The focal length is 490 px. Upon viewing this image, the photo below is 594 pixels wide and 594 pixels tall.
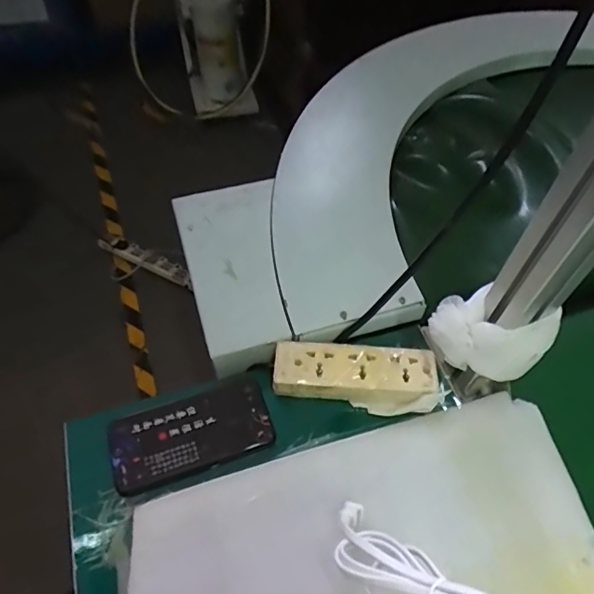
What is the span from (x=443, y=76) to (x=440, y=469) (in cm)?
72.3

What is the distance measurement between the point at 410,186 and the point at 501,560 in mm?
476

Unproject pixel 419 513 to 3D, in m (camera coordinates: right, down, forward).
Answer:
(0.115, 0.203, 0.457)

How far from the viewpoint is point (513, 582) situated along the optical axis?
432 mm

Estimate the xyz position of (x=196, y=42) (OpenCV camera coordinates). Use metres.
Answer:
(-0.329, -0.833, 1.594)

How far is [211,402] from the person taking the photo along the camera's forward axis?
0.503m

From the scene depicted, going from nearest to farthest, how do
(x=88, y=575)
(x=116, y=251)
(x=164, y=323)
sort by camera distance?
1. (x=88, y=575)
2. (x=116, y=251)
3. (x=164, y=323)

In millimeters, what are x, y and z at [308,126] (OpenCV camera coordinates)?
(17, -256, 732)

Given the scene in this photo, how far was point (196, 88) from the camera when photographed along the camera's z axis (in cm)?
182.4

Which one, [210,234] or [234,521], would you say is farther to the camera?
[210,234]

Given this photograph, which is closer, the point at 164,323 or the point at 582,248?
the point at 582,248

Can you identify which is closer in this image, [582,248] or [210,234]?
[582,248]

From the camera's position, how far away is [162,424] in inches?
19.31

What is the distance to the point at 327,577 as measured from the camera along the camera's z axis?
0.424 meters

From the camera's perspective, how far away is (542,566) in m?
0.434

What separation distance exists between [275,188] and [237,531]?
410 millimetres

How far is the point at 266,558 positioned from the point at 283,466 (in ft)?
0.261

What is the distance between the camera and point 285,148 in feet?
2.244

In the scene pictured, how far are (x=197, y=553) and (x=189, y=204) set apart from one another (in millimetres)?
398

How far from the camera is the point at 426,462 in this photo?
0.473 meters

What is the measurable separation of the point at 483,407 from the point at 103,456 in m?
0.402

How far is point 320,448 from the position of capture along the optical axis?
0.484m

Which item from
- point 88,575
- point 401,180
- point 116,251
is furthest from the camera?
point 116,251
